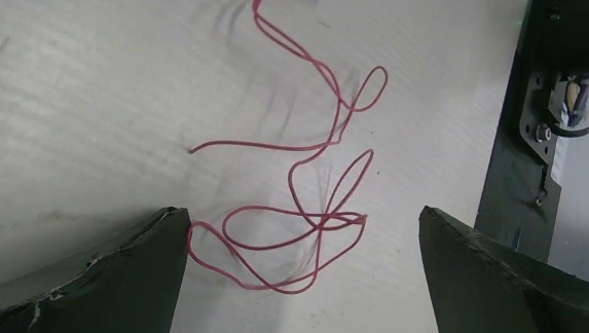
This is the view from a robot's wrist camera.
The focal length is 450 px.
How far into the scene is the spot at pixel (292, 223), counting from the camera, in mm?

195 mm

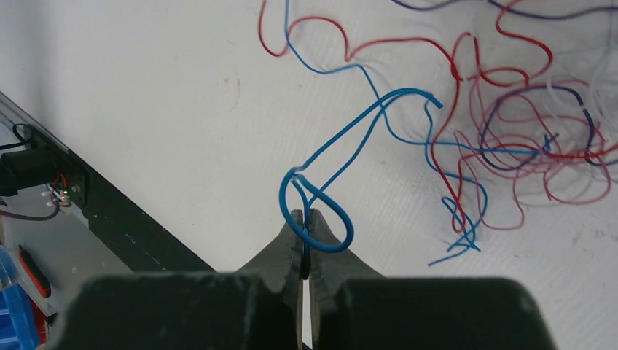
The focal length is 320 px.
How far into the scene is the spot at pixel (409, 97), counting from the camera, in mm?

233 mm

